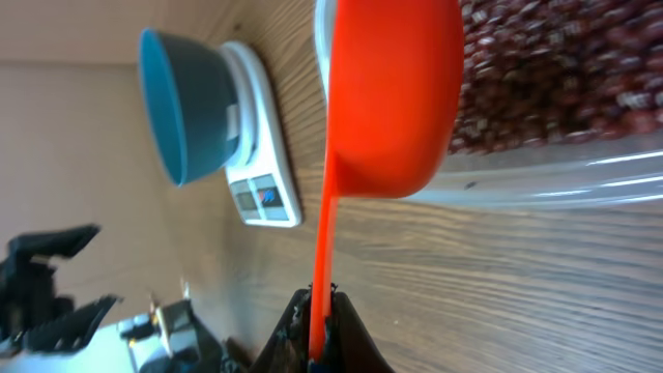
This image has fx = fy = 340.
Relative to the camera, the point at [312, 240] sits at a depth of 36.4 cm.
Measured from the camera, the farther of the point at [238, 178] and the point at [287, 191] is the point at [238, 178].
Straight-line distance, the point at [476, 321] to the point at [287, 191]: 21.2 cm.
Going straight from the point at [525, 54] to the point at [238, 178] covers 36.6 cm.
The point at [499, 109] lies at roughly 14.5 cm from the camera.
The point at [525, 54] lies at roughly 13.5 cm from the camera.
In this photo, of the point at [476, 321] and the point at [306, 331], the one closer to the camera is the point at [306, 331].
